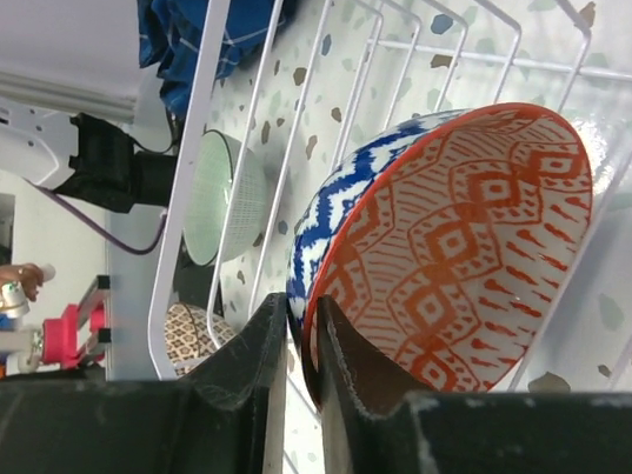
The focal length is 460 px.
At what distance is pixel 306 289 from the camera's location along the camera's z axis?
0.120 m

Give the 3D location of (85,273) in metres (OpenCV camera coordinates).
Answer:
(-1.160, 0.184, 2.293)

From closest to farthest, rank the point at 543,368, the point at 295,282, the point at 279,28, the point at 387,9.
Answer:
the point at 295,282 → the point at 543,368 → the point at 387,9 → the point at 279,28

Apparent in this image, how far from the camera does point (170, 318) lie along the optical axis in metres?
0.413

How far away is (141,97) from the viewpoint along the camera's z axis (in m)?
0.793

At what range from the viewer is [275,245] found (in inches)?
15.68

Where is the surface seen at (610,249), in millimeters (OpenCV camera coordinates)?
(115, 5, 181)

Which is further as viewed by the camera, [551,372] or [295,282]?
[551,372]

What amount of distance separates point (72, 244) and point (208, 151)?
2.204 meters

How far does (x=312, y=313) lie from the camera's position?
0.121m

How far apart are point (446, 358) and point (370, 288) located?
0.045m

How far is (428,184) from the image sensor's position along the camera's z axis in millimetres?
163

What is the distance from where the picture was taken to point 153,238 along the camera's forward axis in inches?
26.97

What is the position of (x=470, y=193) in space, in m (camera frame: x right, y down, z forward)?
(0.056, -0.016, 0.170)

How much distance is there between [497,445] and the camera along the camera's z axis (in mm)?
32

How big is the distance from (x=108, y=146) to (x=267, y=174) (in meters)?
0.184

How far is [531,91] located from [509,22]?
0.037m

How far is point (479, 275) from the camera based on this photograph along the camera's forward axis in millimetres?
183

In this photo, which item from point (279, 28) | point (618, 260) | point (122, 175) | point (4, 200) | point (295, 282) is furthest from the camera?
point (4, 200)

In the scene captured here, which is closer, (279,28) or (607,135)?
(607,135)

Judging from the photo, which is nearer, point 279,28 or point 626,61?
point 626,61

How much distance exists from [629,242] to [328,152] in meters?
0.209
